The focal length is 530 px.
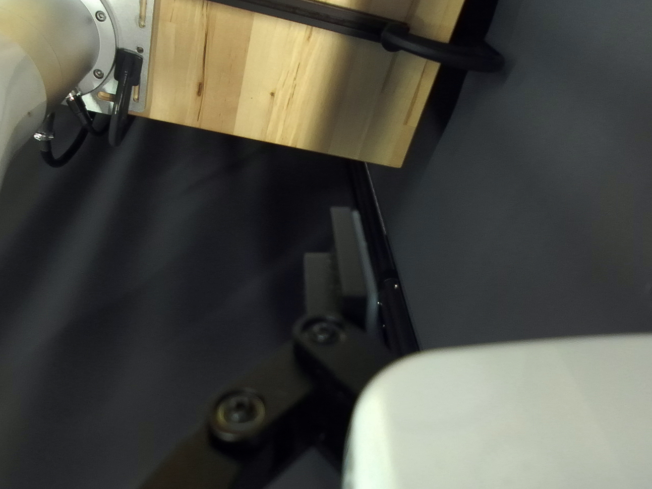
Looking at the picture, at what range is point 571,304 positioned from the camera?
0.467 meters

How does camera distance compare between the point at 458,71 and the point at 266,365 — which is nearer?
the point at 266,365

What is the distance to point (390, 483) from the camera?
0.065 metres

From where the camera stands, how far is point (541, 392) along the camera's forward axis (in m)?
0.074

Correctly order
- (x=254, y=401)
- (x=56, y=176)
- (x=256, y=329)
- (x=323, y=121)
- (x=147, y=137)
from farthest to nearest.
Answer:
(x=147, y=137), (x=56, y=176), (x=256, y=329), (x=323, y=121), (x=254, y=401)

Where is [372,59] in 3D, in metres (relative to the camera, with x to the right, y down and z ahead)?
(0.045, -0.184, 0.534)

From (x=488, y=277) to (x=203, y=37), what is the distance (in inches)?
15.03

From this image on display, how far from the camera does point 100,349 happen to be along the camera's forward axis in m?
0.594

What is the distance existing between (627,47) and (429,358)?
44.8cm

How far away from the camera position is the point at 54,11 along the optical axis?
1.351ft

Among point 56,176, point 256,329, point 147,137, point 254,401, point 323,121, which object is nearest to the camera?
point 254,401

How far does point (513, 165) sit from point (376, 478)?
0.533 meters

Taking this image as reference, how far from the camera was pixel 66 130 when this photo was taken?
569mm

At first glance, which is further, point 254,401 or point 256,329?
point 256,329

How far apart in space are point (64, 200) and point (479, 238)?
0.554 meters

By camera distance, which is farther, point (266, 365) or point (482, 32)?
point (482, 32)

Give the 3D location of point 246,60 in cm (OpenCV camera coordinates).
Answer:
(-7.9, -18.3, 52.6)

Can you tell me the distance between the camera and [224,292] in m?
0.690

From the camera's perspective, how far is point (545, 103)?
0.515 m

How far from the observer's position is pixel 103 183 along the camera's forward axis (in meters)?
0.772

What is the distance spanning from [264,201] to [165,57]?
1.114ft

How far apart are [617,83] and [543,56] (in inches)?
3.99

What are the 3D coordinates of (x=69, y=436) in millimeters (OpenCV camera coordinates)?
(-256, 192, 523)
